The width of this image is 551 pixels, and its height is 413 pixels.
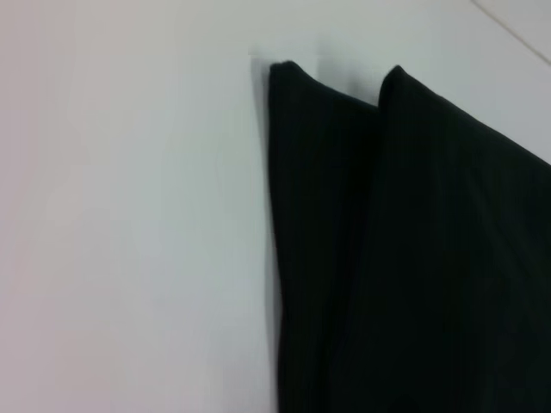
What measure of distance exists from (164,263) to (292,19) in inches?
5.79

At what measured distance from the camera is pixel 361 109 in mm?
267

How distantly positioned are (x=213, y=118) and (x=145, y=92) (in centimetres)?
3.0

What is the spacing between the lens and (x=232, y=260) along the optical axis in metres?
0.203

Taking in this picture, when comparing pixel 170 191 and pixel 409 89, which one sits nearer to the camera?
pixel 170 191

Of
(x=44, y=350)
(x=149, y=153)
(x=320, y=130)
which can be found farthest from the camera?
(x=320, y=130)

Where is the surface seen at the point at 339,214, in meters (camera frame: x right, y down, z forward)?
(0.032, 0.002, 0.238)

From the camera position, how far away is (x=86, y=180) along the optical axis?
0.579 ft

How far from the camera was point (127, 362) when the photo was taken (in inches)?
6.64

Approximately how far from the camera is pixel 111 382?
0.538 ft

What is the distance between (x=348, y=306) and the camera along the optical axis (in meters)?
0.223

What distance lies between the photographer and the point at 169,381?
175 millimetres

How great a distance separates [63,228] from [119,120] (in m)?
0.046

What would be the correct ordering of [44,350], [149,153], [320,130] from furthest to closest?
[320,130] → [149,153] → [44,350]

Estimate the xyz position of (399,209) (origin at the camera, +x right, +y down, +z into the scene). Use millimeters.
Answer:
(62, 0, 249)

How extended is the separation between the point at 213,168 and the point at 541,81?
351mm

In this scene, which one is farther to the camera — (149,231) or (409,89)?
(409,89)

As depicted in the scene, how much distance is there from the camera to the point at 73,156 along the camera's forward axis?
176 mm

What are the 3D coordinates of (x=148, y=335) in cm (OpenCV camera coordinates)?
(-4.0, 4.2, 17.5)

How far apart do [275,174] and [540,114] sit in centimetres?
29.4

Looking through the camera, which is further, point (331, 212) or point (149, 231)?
point (331, 212)

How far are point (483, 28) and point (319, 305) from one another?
28.8 centimetres

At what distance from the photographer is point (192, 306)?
0.617 ft
